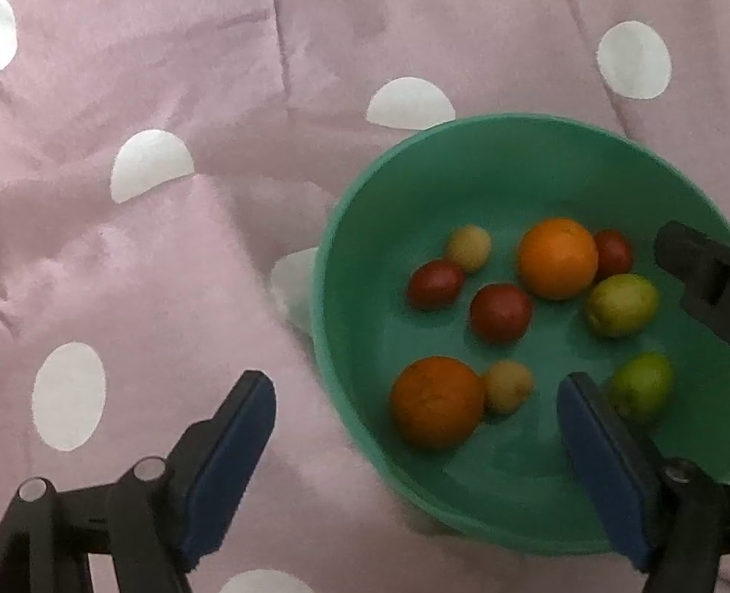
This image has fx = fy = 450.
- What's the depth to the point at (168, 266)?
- 26.0cm, roughly.
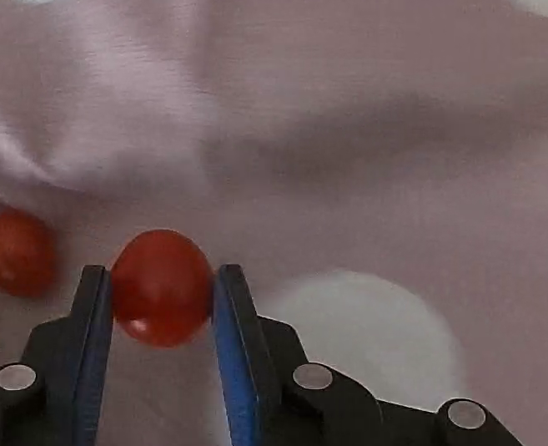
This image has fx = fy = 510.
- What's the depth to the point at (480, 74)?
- 13.2cm, roughly.
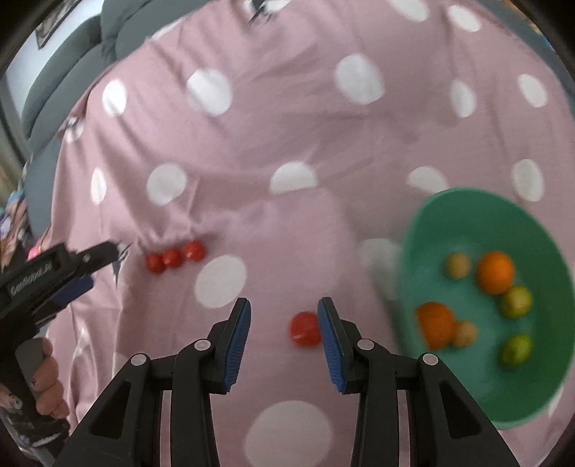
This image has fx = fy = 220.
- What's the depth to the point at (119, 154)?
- 27.0cm, roughly.
